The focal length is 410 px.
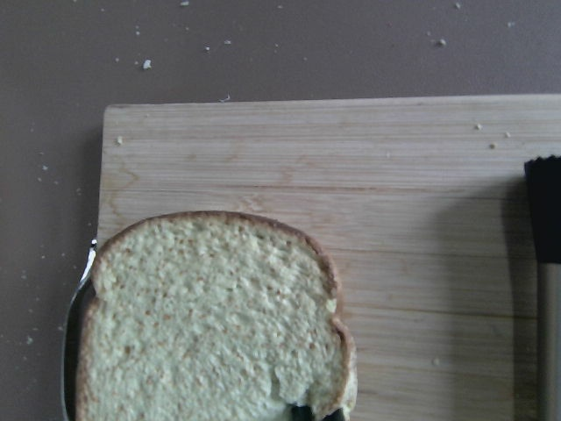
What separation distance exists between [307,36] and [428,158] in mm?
85

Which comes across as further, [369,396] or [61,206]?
[61,206]

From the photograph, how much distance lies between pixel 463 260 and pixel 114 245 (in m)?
0.140

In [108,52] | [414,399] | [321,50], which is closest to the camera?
[414,399]

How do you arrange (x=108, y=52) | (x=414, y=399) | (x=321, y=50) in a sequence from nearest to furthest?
1. (x=414, y=399)
2. (x=321, y=50)
3. (x=108, y=52)

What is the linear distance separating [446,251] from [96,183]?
171 millimetres

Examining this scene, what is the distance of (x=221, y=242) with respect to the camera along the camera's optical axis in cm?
15.7

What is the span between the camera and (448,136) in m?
0.163

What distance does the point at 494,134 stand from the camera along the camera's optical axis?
0.526 feet

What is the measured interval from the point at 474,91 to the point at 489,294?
0.290 feet

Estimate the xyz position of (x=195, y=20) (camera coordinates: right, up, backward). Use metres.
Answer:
(-0.044, 0.096, -0.207)

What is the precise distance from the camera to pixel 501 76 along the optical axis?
0.178m

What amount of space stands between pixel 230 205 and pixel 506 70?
0.444 ft

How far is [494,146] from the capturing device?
16.0 cm

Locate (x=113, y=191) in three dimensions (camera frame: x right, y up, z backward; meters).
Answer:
(-0.078, 0.008, -0.189)

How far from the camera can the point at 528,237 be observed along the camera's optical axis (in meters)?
0.155

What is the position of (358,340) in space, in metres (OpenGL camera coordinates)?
(0.031, -0.053, -0.162)

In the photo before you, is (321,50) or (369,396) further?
(321,50)

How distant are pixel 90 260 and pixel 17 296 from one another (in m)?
0.049

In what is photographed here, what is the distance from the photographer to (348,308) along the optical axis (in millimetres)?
164

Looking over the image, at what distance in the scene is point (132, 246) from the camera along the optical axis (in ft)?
0.543

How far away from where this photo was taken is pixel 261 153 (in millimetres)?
177

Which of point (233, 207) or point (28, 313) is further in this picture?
point (28, 313)
